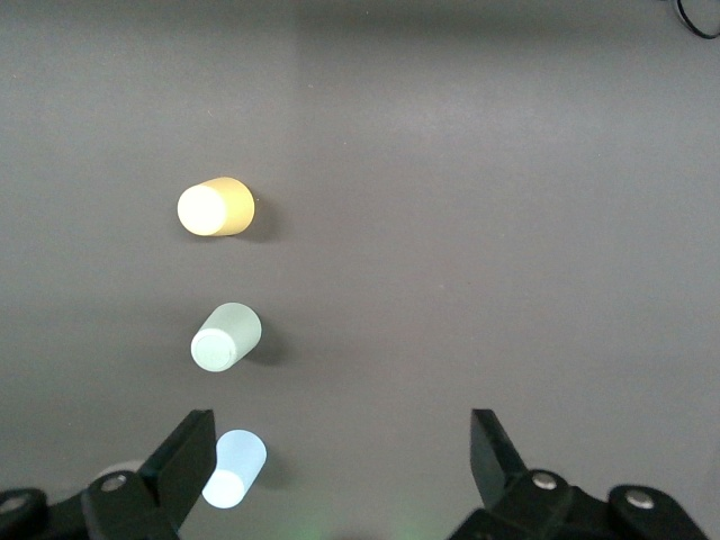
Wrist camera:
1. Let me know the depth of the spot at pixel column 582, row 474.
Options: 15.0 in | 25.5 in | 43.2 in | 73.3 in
25.5 in
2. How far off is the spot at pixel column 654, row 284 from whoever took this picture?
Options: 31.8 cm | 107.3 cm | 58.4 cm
58.4 cm
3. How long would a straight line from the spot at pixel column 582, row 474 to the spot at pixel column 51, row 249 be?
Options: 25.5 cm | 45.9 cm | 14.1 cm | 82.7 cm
82.7 cm
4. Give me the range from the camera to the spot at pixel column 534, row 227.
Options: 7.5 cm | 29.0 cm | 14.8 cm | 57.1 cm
57.1 cm
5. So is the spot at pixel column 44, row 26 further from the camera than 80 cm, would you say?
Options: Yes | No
No
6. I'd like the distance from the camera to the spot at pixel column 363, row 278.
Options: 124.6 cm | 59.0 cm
59.0 cm
